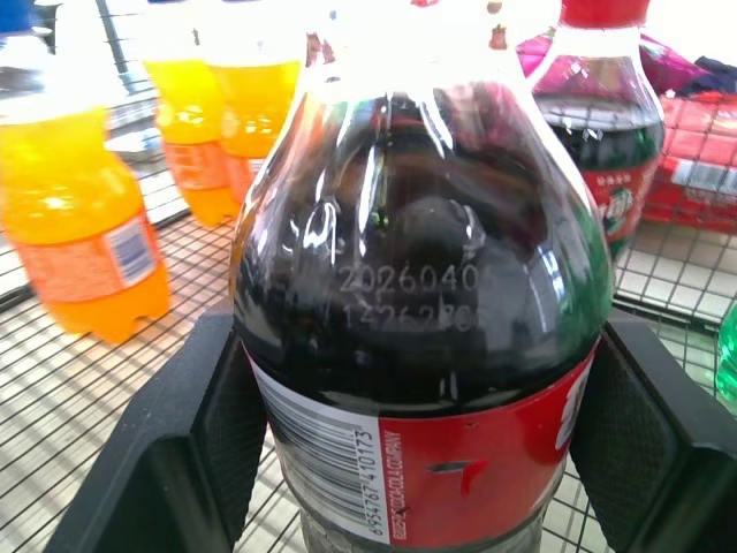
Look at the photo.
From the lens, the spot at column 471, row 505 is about 6 cm away.
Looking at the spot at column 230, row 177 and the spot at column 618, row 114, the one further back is the spot at column 230, row 177.
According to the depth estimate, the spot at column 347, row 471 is 6 cm from the camera.
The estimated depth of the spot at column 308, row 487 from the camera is 7 cm.
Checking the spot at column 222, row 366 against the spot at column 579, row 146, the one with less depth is the spot at column 222, row 366.
